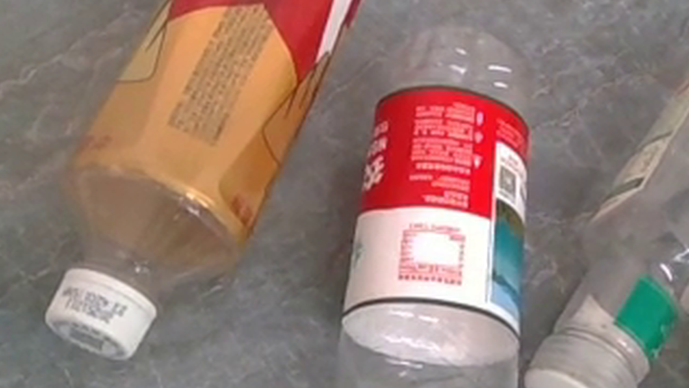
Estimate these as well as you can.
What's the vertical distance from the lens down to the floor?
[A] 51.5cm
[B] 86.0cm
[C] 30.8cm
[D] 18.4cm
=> [C]
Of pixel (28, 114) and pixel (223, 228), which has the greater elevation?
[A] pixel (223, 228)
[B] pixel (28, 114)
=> [A]
